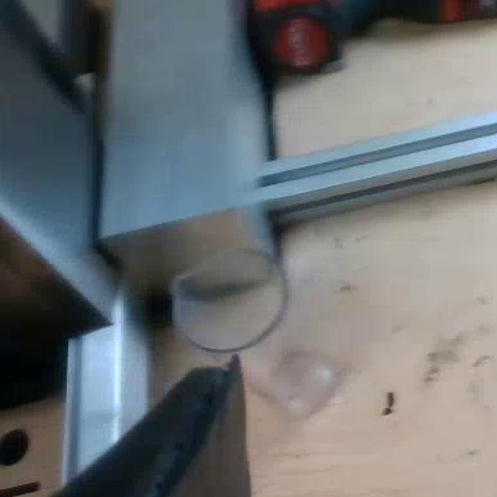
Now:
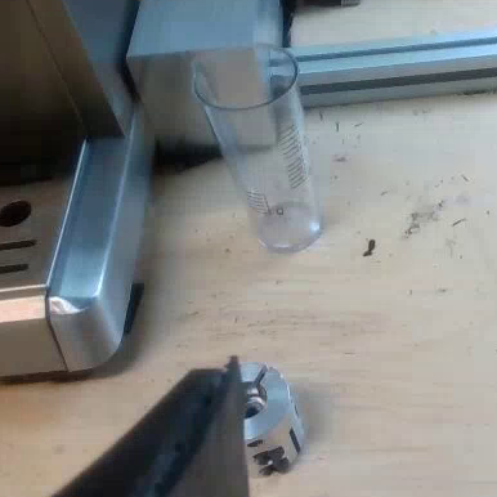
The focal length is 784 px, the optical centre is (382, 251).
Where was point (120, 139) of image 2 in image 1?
[108, 326]
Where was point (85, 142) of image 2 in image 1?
[71, 340]
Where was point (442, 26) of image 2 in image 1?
[438, 90]
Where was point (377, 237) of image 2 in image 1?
[396, 388]
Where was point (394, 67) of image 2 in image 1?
[391, 175]
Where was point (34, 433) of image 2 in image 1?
out of view
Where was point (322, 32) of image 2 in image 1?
[308, 114]
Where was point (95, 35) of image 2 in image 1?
[61, 234]
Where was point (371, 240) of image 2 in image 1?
[389, 392]
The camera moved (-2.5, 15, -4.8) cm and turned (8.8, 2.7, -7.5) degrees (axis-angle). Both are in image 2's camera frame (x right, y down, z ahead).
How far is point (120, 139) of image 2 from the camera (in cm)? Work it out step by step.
Match in image 1: (108, 326)
Lens distortion: small
Without the rotation = (108, 326) rotated by (-8.8, -2.7, 7.5) degrees = (43, 412)
Parallax in y = 412 - 139 = 273 px
Pixels from centre = 412 - 251 = 161 px
Depth = (focal length * move down - pixels from centre * move ahead) / parallax = (784 * 15 - 161 * (-4.8)) / 273 = (11760 - (-772.8)) / 273 = 12532.8 / 273 = 45.9 cm
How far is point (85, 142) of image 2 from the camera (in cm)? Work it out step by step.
Match in image 1: (71, 340)
Lens distortion: small
Without the rotation = (71, 340) rotated by (-8.8, -2.7, 7.5) degrees = (1, 421)
Parallax in y = 421 - 142 = 279 px
Pixels from centre = 421 - 251 = 170 px
Depth = (focal length * move down - pixels from centre * move ahead) / parallax = (784 * 15 - 170 * (-4.8)) / 279 = (11760 - (-816)) / 279 = 12576 / 279 = 45.1 cm
